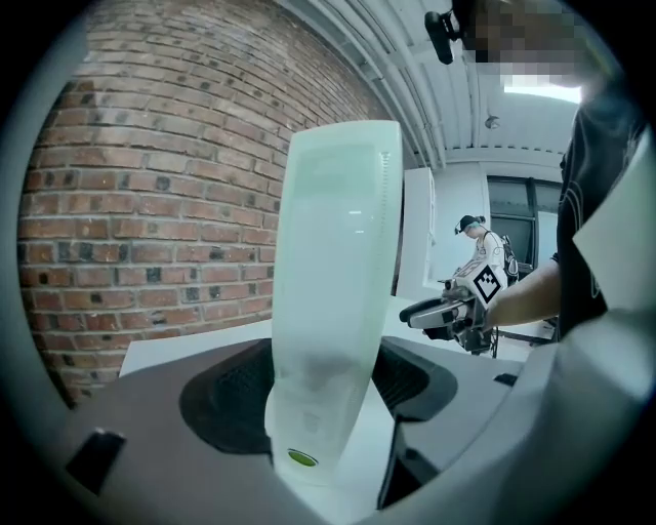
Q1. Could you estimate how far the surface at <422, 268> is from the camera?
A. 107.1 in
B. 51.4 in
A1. B. 51.4 in

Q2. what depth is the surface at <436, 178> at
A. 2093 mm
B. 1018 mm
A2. A. 2093 mm

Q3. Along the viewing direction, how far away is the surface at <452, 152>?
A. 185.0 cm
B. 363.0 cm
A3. A. 185.0 cm

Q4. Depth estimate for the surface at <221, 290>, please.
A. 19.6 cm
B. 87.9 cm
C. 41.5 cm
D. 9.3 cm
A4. C. 41.5 cm

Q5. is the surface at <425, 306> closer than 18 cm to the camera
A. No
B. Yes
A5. A. No

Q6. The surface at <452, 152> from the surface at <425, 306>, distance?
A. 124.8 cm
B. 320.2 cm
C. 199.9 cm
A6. B. 320.2 cm

